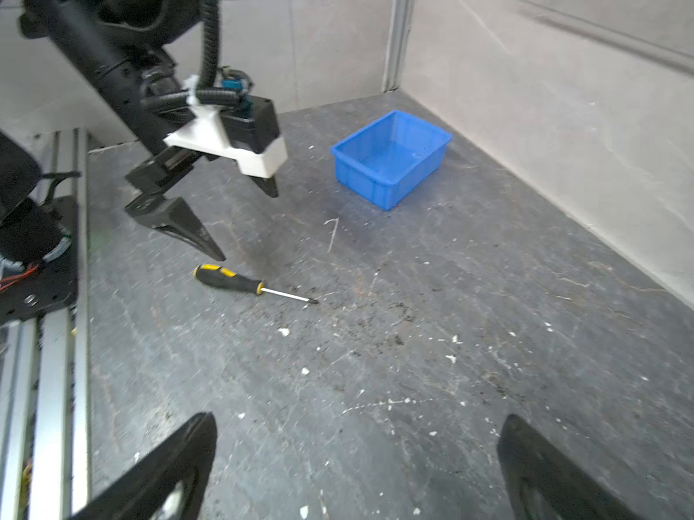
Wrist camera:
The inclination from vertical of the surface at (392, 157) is 89 degrees.
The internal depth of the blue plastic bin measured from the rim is 5.6 cm.
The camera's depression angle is 51 degrees.
